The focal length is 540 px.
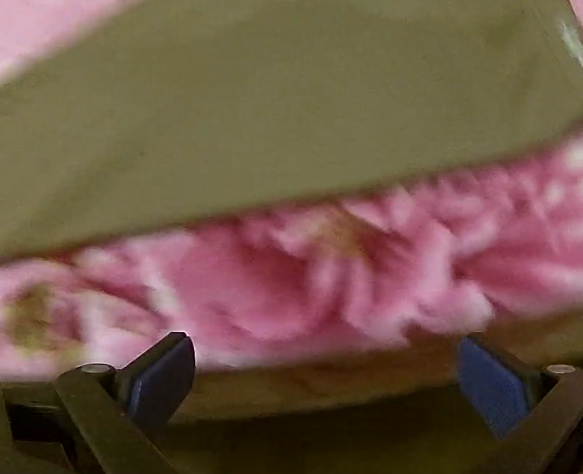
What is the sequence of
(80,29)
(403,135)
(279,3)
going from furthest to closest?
1. (80,29)
2. (279,3)
3. (403,135)

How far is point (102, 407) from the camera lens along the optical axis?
0.084 m

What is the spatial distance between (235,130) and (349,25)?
103 mm

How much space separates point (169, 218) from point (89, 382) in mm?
234

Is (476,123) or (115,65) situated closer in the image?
(476,123)

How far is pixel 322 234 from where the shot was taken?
30.1 centimetres

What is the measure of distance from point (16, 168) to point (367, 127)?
0.259 meters

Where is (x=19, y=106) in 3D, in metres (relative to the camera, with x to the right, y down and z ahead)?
(-0.223, -0.103, 0.388)

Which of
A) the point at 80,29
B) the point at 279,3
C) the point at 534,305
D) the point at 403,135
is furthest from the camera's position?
the point at 80,29

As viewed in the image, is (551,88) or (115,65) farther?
(115,65)

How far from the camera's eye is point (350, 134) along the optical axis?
0.310m

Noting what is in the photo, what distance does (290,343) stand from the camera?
0.290 metres

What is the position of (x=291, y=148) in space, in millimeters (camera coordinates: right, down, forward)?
(0, -53, 316)

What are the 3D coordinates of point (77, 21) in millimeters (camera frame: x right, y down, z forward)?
(-184, -180, 405)

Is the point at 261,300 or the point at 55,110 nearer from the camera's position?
the point at 261,300

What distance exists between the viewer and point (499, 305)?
0.270 m

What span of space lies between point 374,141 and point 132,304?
0.571 feet

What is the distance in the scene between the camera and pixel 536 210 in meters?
0.277

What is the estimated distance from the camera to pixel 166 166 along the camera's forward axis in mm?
332

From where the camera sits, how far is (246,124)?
0.327 m

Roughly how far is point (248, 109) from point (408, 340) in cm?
17.0

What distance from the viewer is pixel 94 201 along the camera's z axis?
33.7cm
